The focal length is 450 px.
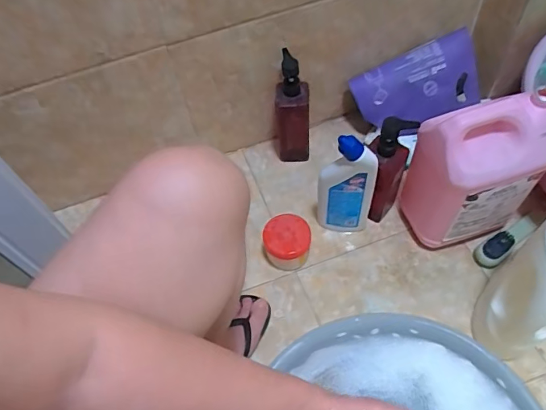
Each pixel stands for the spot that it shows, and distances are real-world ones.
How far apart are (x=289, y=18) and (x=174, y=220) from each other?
39.9 cm

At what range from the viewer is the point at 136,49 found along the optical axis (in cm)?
54.6

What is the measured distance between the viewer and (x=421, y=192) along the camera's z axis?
0.652 meters

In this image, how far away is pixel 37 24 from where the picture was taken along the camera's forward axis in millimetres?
464

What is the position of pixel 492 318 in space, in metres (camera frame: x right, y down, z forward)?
(0.289, 0.149, 0.586)

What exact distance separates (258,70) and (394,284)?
38.3 cm

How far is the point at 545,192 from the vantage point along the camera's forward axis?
67.2 centimetres

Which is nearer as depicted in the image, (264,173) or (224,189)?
(224,189)

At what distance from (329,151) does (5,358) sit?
63.1 cm

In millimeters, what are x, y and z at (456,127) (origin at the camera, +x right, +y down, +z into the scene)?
(219, -91, 537)

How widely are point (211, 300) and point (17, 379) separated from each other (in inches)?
6.26

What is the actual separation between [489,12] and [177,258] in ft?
2.132

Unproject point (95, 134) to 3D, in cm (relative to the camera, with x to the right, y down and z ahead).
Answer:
(-24.2, -9.5, 62.0)

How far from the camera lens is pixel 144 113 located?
63.1 cm

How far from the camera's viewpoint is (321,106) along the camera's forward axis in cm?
77.3

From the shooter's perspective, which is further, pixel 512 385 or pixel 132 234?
pixel 512 385

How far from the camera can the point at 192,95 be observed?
2.111 feet

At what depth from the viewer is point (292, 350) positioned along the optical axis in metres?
0.451

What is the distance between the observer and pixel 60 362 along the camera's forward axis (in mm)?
254

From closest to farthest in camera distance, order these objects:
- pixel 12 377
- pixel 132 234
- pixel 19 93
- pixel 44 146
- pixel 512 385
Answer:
pixel 12 377 → pixel 132 234 → pixel 512 385 → pixel 19 93 → pixel 44 146

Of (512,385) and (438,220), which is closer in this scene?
(512,385)

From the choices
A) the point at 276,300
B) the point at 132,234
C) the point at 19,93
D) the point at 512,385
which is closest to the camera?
the point at 132,234

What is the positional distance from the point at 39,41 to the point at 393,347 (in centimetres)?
48.7
